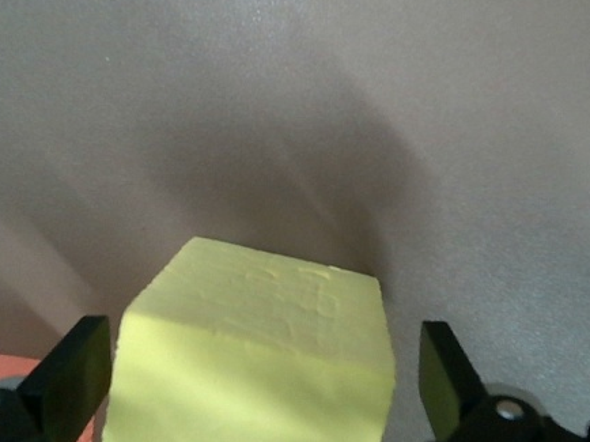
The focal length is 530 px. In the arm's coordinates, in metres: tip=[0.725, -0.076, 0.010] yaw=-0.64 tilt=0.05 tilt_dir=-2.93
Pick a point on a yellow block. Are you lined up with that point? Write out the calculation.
Yellow block: pixel (254, 363)
Spot straight below the gripper: (266, 347)
Error right in the picture ≈ 0.002 m
Error up in the picture ≈ 0.020 m (as if seen from straight overhead; perspective puts the point's pixel below the landing spot)
Picture right, in the arm's axes = (cos(yaw), sin(yaw)) = (cos(-0.64), sin(-0.64)) = (0.802, -0.597)
Picture up, in the arm's axes = (-sin(yaw), cos(yaw)) = (0.597, 0.802)
Move = error right · picture right + error up · picture up = 0.002 · (0.802, -0.597) + 0.020 · (0.597, 0.802) = (0.014, 0.015) m
Target = tip + move = (0.725, -0.076) + (0.014, 0.015) = (0.739, -0.061) m
Distance to move = √(0.014² + 0.015²) = 0.021 m
Lined up (within 0.02 m)? 0.021 ≥ 0.02, so no
